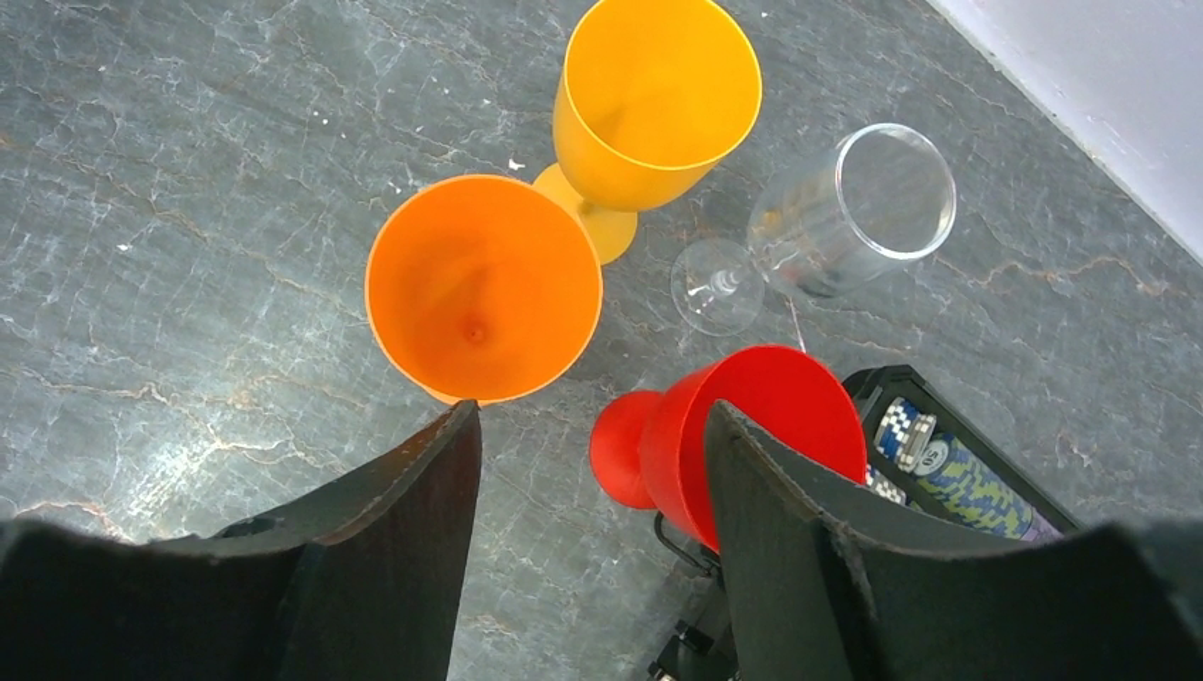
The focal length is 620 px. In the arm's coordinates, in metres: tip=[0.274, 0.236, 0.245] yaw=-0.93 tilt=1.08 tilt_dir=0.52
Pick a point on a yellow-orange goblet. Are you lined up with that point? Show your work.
Yellow-orange goblet: at (657, 98)
Going straight down, the gripper lands at: (505, 437)
Error right in the image ≈ 0.060 m
Error up in the image ≈ 0.166 m
Image right, in the arm's axes = (cos(yaw), sin(yaw)) = (cos(-0.93), sin(-0.93)) = (0.598, -0.802)
Image up, in the arm's axes = (-sin(yaw), cos(yaw)) = (0.802, 0.598)
Move = error right × image right + error up × image up = 0.060 × (0.598, -0.802) + 0.166 × (0.802, 0.598) = (0.169, 0.051) m
New position = tip + move = (0.274, 0.236) + (0.169, 0.051) = (0.443, 0.287) m
Length of the move = √(0.169² + 0.051²) = 0.177 m
Lined up (within 0.02 m)? 0.177 ≥ 0.02, so no
